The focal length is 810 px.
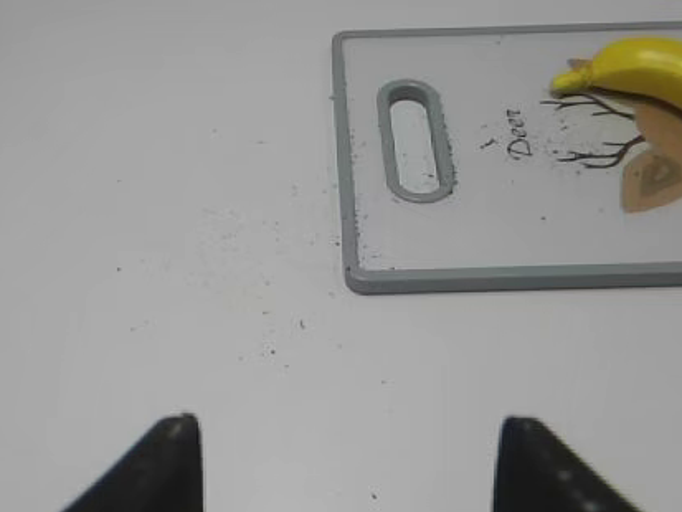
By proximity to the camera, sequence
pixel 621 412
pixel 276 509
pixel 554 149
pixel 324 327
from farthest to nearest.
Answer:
1. pixel 554 149
2. pixel 324 327
3. pixel 621 412
4. pixel 276 509

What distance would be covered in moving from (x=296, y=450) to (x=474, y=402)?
88mm

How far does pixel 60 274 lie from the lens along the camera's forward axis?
43.9 cm

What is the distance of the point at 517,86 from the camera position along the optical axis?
0.537 metres

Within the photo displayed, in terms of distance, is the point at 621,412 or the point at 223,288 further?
the point at 223,288

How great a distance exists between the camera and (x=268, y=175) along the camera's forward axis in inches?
19.24

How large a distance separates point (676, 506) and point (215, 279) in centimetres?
24.8

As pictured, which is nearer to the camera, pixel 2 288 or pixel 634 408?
pixel 634 408

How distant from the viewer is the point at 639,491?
36.1 cm

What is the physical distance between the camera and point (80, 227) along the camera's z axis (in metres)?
0.461

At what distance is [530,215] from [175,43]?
28.2 centimetres

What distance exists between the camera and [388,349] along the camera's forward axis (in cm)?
40.8

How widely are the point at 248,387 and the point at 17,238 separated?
0.548 feet

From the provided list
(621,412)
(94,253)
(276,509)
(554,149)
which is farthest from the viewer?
(554,149)

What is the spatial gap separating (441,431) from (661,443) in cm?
10.0

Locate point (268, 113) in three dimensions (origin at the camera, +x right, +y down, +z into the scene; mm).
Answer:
(-47, -93, 527)

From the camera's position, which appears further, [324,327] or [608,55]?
[608,55]

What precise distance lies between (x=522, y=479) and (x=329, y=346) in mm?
308

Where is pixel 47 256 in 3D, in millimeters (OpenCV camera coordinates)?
(-162, 0, 446)

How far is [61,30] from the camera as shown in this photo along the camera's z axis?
58.5cm

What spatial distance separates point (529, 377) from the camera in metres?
0.398

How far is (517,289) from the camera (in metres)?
0.434

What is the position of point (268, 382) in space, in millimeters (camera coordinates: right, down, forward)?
(-36, 62, 396)
